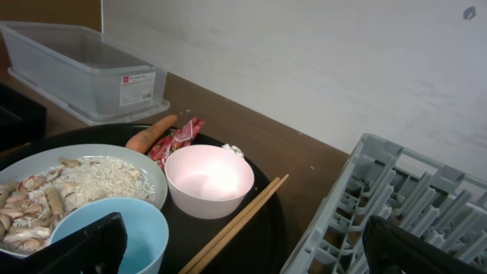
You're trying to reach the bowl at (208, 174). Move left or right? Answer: left
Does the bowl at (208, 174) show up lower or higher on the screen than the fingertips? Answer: higher
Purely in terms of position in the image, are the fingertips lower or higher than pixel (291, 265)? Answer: higher
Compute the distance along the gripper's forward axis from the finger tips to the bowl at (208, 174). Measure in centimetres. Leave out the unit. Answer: 25
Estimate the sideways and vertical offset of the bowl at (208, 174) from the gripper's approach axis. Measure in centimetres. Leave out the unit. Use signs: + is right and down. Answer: -5, 14
